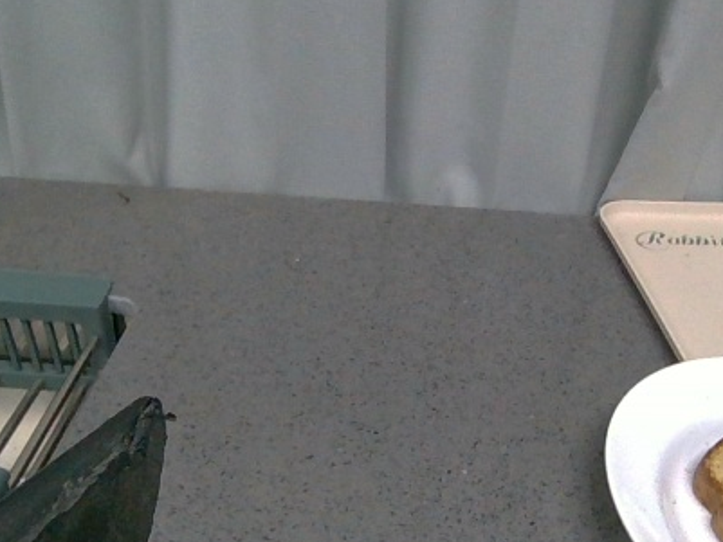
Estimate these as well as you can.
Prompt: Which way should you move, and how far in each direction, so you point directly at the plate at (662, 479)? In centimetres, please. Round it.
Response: 14 cm right / 22 cm down

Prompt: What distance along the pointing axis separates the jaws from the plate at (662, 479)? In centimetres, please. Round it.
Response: approx. 21 cm

